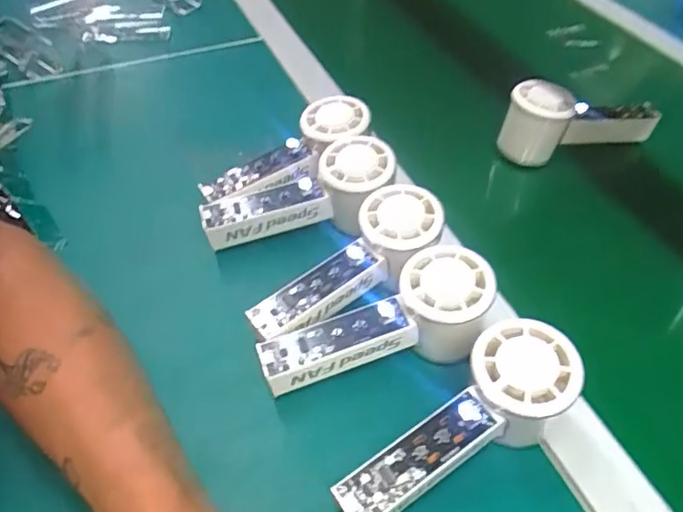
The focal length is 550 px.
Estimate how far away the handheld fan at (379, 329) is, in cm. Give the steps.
Edges: (274, 397), (494, 272)
Real span ~ 16.1 cm
Span in the image = sqrt((494 - 274)**2 + (397 - 272)**2) = 253 px
Depth = focal length * real span / span in the image = 550 * 16.1 / 253 = 35.0 cm
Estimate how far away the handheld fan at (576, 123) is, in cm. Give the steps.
Edges: (510, 92), (654, 128)
Real span ~ 14.3 cm
Span in the image = sqrt((654 - 510)**2 + (128 - 92)**2) = 148 px
Depth = focal length * real span / span in the image = 550 * 14.3 / 148 = 53.1 cm
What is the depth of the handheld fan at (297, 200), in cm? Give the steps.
Edges: (210, 245), (394, 159)
Real span ~ 15.4 cm
Span in the image = sqrt((394 - 210)**2 + (245 - 159)**2) = 203 px
Depth = focal length * real span / span in the image = 550 * 15.4 / 203 = 41.7 cm
